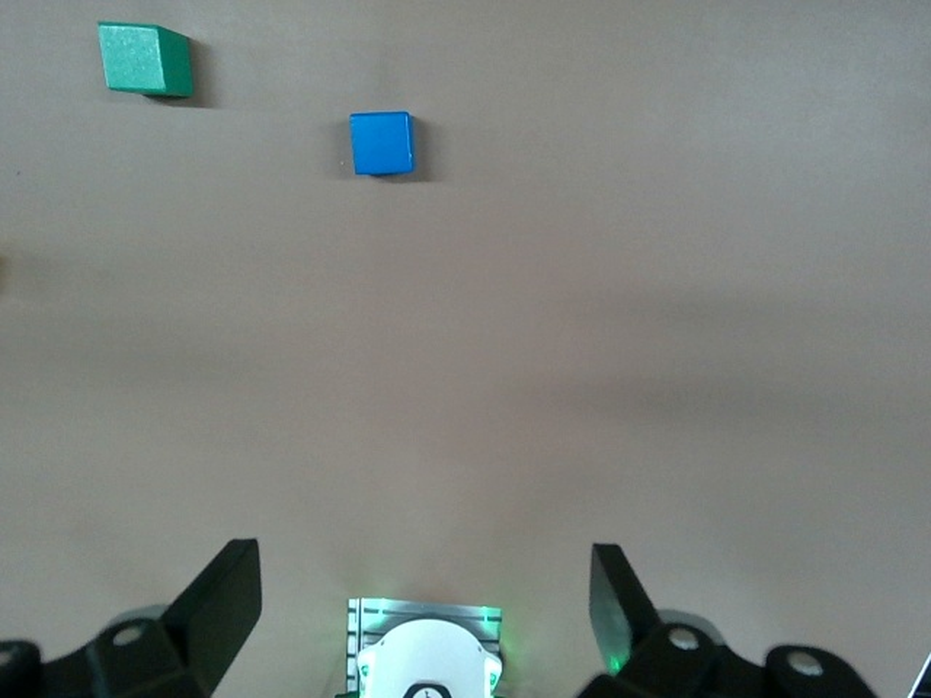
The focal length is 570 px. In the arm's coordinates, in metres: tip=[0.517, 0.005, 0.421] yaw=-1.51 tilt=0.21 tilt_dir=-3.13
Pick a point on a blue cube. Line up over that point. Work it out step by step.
Blue cube: at (383, 134)
Going straight down, the gripper lands at: (457, 277)
Error right in the picture ≈ -0.059 m
Error up in the picture ≈ 0.133 m
Picture right, in the arm's axes = (cos(yaw), sin(yaw)) = (cos(-1.51), sin(-1.51)) = (0.061, -0.998)
Picture up, in the arm's axes = (-sin(yaw), cos(yaw)) = (0.998, 0.061)
Move = error right · picture right + error up · picture up = -0.059 · (0.061, -0.998) + 0.133 · (0.998, 0.061) = (0.129, 0.067) m
New position = tip + move = (0.517, 0.005) + (0.129, 0.067) = (0.646, 0.072) m
Distance to move = √(0.129² + 0.067²) = 0.145 m
Lined up before moving (within 0.02 m)? 0.145 ≥ 0.02, so no
